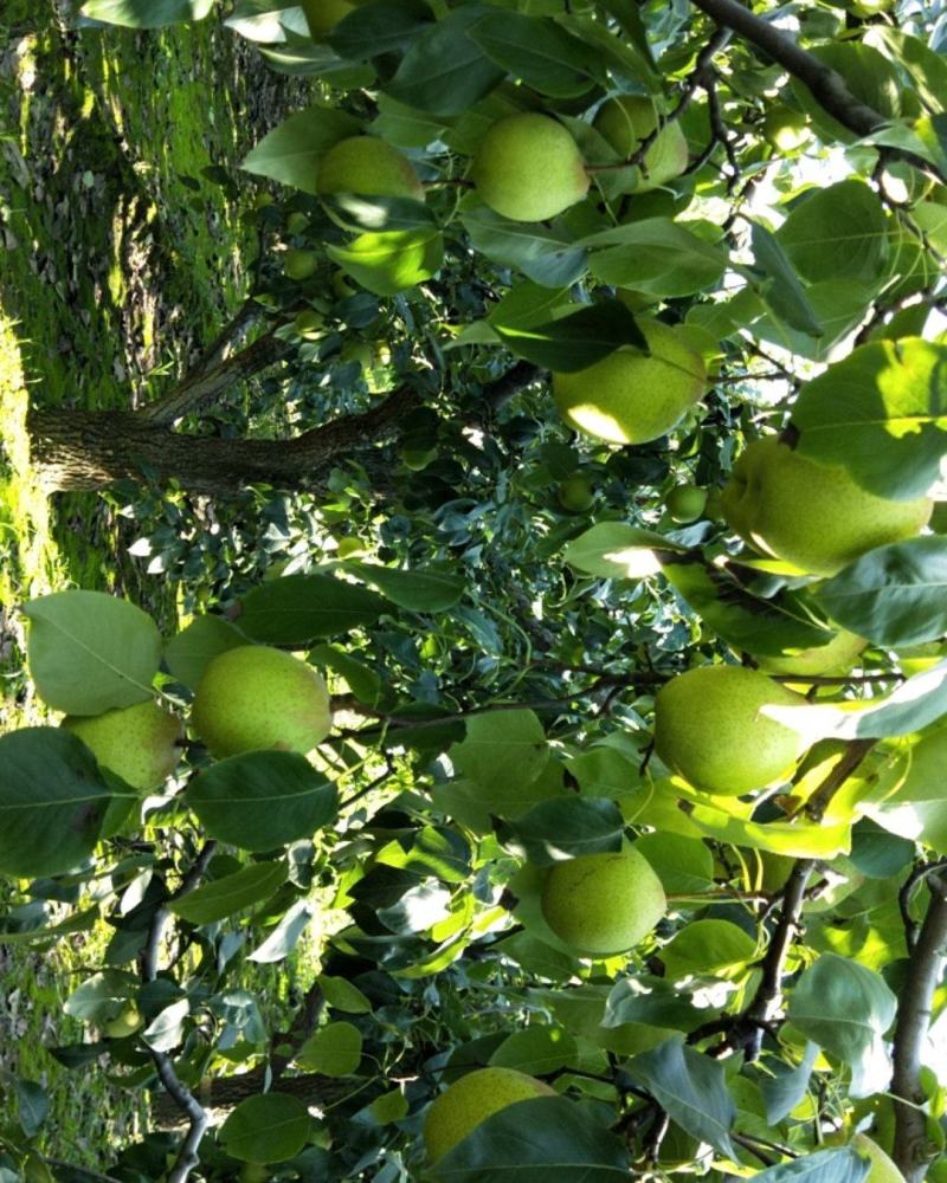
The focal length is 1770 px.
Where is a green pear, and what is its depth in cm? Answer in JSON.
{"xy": [811, 509], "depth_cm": 82.8}
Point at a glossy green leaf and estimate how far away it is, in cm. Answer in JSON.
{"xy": [574, 337], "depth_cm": 86.9}
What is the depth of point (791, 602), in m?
0.892
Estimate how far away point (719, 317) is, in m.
1.043
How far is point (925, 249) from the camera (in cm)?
92.3
